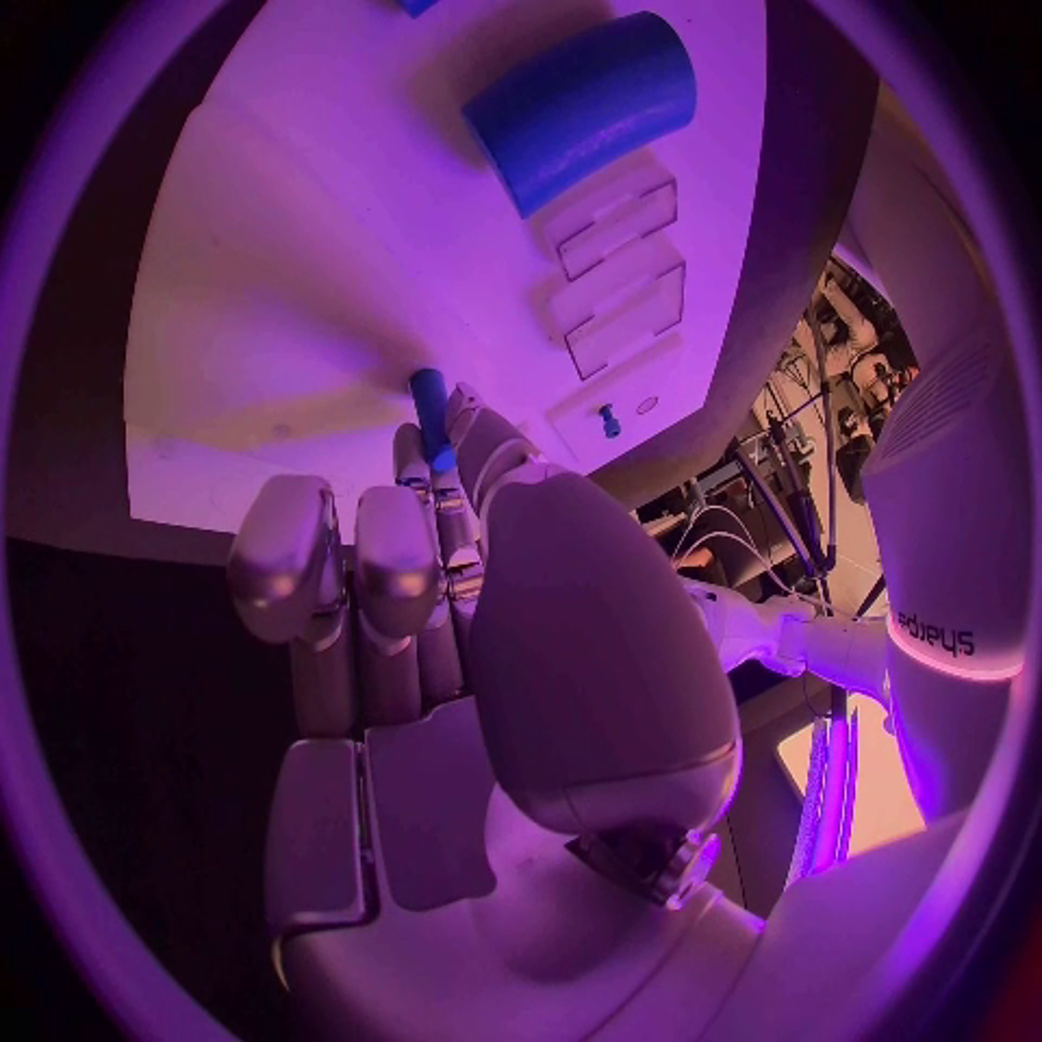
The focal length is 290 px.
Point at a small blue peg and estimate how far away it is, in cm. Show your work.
Position in the image: (433, 404)
Edge pixels: (423, 369), (444, 466)
Apparent size = √((444 − 423)² + (466 − 369)²) = 99 px
Real size ≈ 4.3 cm
Depth = focal length × real size ÷ apparent size = 290 × 4.3 ÷ 99 = 12.6 cm
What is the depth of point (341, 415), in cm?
13.7
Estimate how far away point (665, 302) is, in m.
0.12
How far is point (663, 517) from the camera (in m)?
1.64
